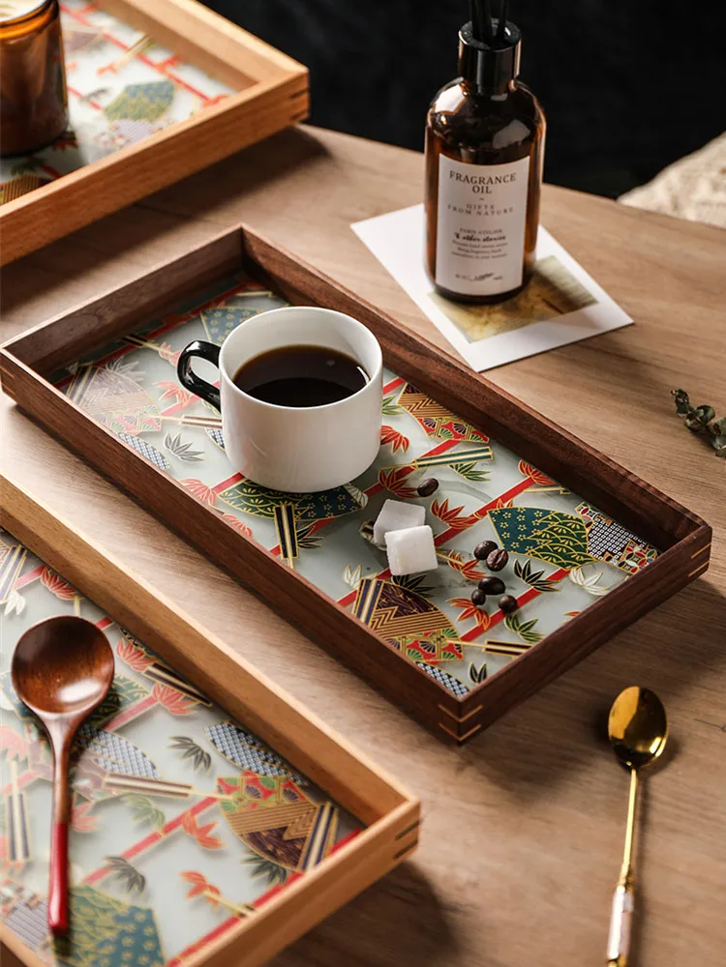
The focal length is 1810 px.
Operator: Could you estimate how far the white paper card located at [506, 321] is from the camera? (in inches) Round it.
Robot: approx. 39 in
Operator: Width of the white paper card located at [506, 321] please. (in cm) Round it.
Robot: approx. 9 cm
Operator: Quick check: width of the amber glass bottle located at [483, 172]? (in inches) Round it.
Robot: approx. 2 in
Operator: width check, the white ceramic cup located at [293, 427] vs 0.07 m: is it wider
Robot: yes
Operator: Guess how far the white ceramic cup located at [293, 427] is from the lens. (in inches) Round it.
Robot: approx. 33 in
